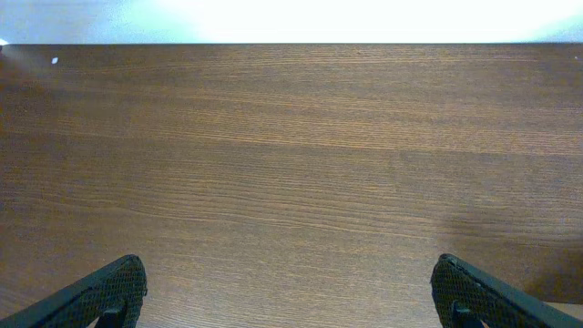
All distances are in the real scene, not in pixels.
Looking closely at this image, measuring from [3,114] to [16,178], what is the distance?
110 mm

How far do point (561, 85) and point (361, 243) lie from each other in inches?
12.47

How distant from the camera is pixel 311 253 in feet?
1.158

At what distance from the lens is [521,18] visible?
0.342 meters

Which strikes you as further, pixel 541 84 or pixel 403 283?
pixel 541 84

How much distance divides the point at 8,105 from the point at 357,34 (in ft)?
1.752

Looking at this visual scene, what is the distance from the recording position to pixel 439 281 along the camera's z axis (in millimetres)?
92

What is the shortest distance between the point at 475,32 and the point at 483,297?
403 mm

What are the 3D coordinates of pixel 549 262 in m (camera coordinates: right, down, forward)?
(0.282, 0.107, 0.322)

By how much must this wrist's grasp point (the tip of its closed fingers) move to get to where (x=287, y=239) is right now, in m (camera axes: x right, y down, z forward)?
(-0.006, 0.056, 0.264)

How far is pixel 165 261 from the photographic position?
371mm

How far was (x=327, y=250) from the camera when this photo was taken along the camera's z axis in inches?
13.84

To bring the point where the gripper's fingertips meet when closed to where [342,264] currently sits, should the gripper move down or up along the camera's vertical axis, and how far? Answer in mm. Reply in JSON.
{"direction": "down", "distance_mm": 83}

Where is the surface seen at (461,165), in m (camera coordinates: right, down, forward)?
(0.203, 0.000, 0.355)

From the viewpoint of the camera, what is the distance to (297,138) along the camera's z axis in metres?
0.386

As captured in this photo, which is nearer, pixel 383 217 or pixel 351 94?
pixel 383 217

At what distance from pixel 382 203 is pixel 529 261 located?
170mm

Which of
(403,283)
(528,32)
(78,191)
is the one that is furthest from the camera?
(78,191)

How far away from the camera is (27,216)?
407 millimetres

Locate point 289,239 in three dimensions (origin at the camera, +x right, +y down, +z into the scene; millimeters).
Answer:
(-5, 90, 359)

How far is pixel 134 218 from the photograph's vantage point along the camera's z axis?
38.8 cm

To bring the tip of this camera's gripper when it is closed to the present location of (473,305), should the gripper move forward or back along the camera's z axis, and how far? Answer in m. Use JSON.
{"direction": "back", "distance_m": 0.020}

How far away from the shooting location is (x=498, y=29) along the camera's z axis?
14.29 inches

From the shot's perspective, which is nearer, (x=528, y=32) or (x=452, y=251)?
(x=452, y=251)

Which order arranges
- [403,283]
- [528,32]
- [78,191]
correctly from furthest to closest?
[78,191] → [528,32] → [403,283]

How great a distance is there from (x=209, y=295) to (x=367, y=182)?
0.775 ft

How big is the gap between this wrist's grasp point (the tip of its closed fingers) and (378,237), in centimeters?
27.7
